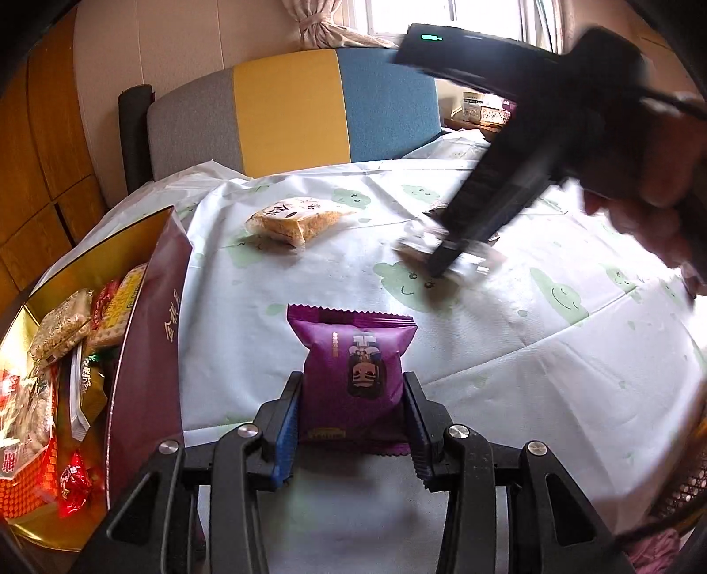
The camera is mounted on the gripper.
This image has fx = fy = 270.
### Is the purple pack @ (356,375) nearer to the camera than the tablecloth @ (508,353), or the other way round?
a. the purple pack
b. the tablecloth
a.

### Compare the maroon box @ (146,345) with point (208,221): which one is closer to the camera?
a. point (208,221)
b. the maroon box @ (146,345)
b.

### Looking at this photo, what's the depth of the orange pack @ (287,221)?
a. 211 mm
b. 141 mm
a.

### Point (443,448) or point (321,94): which one is nearer the camera?
a. point (321,94)
b. point (443,448)
b.

